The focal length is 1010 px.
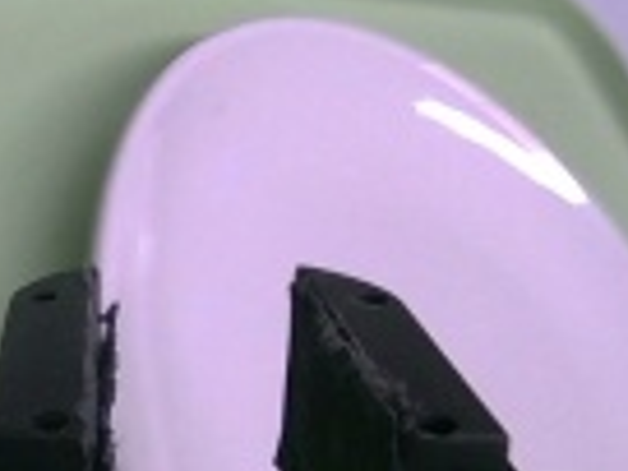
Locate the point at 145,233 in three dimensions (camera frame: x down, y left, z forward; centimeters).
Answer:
(0.0, 3.1, 18.0)

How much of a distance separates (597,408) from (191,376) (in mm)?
125

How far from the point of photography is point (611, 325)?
28.1cm

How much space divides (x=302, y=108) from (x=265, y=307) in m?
0.049

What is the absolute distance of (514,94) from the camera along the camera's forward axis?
343mm

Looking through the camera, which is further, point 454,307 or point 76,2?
point 454,307

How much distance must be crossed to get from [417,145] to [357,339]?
166 millimetres

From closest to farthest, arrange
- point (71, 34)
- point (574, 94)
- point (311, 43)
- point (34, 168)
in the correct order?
point (34, 168) → point (71, 34) → point (311, 43) → point (574, 94)

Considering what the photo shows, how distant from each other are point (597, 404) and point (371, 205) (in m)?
0.079

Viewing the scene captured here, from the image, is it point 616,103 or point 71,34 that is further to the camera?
point 616,103

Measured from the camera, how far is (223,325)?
7.67 inches

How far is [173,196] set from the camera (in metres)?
0.192

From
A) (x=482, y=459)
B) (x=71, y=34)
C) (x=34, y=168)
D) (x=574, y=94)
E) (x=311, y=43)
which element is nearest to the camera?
(x=482, y=459)

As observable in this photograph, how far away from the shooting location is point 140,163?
0.588 feet

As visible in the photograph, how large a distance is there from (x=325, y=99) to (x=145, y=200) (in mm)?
67

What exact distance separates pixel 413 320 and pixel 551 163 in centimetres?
19.5

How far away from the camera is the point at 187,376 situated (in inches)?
7.17

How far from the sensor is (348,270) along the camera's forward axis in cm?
22.8

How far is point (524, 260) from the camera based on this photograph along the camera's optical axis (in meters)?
0.272

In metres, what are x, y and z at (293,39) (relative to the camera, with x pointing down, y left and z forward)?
(-0.043, 0.006, 0.225)

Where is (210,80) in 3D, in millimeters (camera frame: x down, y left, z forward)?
(-31, 21, 204)

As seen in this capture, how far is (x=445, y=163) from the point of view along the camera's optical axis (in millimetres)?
261
